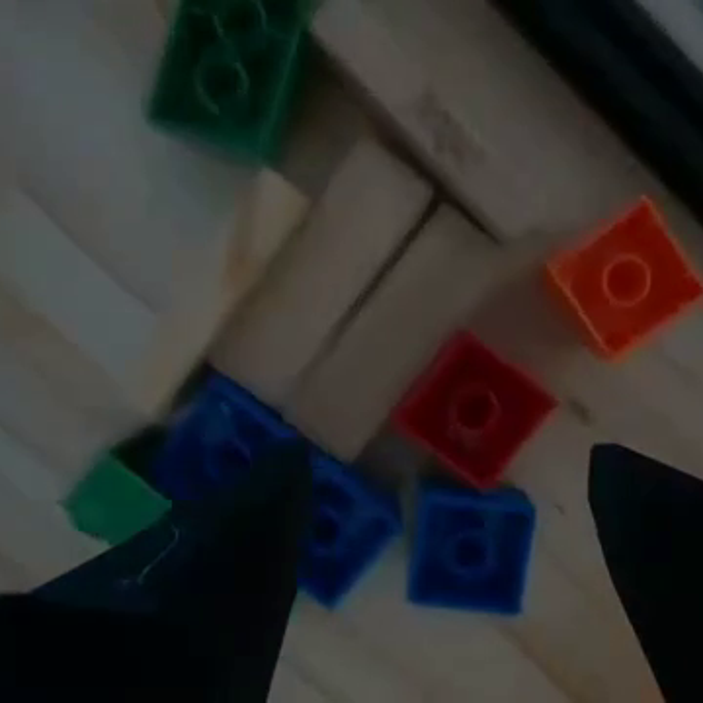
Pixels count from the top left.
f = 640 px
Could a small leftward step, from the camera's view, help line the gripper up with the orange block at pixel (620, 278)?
no
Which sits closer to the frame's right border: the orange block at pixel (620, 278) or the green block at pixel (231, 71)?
the orange block
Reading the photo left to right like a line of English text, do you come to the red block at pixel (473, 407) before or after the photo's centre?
after
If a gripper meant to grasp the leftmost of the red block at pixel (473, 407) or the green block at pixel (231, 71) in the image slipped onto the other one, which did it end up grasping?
the red block
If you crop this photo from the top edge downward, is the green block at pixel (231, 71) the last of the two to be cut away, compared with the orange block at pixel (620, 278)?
no
